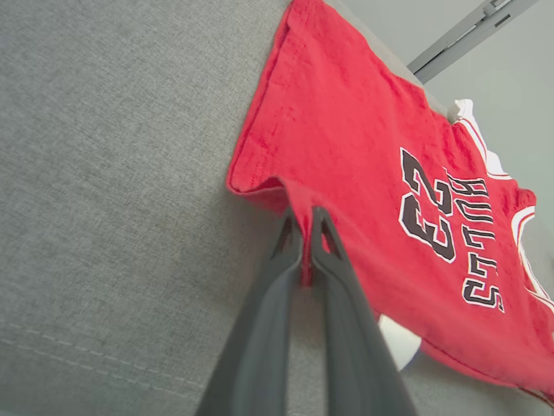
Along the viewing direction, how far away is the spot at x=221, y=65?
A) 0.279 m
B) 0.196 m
B
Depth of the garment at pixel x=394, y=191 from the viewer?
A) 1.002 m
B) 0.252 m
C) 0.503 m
B
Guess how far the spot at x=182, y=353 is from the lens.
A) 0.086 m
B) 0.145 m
B
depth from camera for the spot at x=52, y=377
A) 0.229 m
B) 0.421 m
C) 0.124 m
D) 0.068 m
C
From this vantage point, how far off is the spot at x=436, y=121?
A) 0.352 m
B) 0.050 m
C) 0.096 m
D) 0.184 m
A
